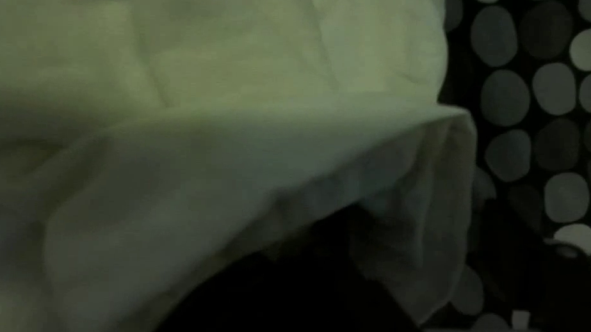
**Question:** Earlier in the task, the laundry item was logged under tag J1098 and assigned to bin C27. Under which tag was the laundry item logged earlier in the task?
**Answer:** The laundry item was logged under tag J1098.

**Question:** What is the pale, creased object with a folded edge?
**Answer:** It is a piece of cloth.

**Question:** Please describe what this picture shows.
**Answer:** The picture is a dim close-up of a pale, creased piece of cloth with a folded edge, lying over a dark area beside a black surface patterned with grey and white dots.

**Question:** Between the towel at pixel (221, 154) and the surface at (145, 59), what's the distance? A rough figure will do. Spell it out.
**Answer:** thirty-two millimetres

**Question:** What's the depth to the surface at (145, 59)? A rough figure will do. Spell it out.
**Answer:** one hundred twenty-one millimetres

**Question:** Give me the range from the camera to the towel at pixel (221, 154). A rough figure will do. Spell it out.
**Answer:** one hundred fourteen millimetres

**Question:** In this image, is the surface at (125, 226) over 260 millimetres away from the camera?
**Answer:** nope

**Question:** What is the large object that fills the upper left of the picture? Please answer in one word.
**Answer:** Cloth

